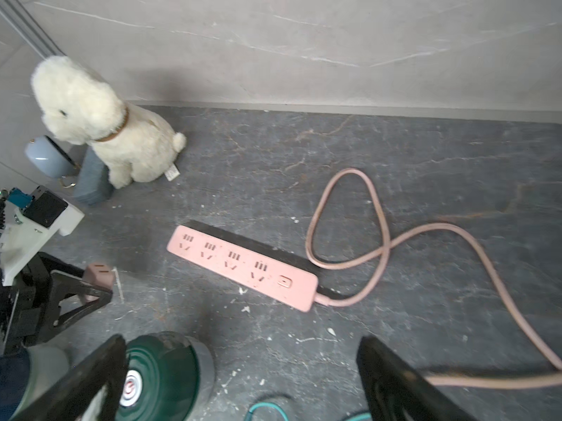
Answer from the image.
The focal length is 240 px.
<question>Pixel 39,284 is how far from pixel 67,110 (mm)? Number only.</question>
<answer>215</answer>
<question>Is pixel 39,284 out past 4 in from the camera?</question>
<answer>Yes.</answer>
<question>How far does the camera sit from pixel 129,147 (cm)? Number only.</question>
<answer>36.7</answer>
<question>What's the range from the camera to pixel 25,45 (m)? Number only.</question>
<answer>0.489</answer>
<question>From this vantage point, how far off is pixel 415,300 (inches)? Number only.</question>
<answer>12.1</answer>
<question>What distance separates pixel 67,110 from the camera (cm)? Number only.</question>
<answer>28.3</answer>
